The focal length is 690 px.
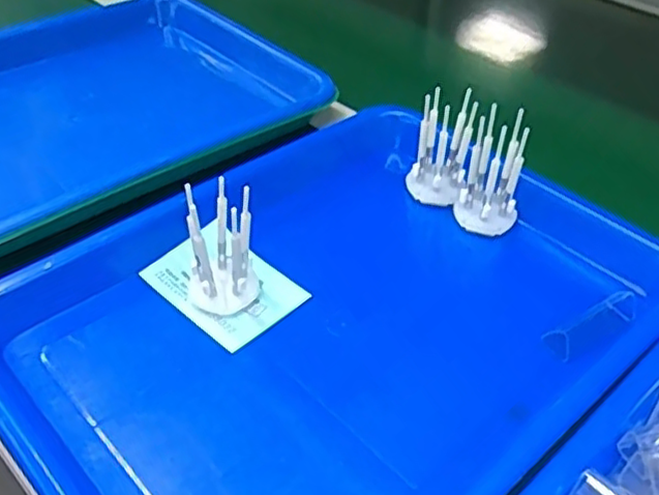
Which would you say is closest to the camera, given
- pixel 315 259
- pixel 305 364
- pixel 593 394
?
pixel 593 394

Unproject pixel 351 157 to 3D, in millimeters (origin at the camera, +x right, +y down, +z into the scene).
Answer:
(15, -63, 486)

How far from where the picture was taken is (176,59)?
0.660m

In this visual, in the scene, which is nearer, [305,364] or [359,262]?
[305,364]

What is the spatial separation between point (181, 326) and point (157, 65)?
1.183 ft

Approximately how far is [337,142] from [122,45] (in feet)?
0.886

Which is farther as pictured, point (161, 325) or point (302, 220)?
point (302, 220)

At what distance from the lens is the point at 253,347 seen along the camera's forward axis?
0.365 m

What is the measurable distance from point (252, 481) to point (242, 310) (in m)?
0.102

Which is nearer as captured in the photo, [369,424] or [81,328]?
[369,424]

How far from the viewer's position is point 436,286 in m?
0.420

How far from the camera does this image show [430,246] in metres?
0.446

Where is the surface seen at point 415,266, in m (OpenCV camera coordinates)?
(0.054, 0.012, 0.434)

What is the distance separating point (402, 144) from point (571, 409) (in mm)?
244

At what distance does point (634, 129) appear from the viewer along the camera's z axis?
1905mm

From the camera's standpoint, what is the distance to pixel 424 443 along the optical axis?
0.324 m

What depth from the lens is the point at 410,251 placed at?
1.464 feet

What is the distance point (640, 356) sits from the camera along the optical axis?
0.332m

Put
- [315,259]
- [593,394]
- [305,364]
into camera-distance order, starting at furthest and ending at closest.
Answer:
1. [315,259]
2. [305,364]
3. [593,394]

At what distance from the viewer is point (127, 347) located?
36.1 cm

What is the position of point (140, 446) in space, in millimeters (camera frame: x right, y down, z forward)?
(-87, 92, 316)

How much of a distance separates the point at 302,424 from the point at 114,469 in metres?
0.088

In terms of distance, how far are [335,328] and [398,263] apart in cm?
7.8
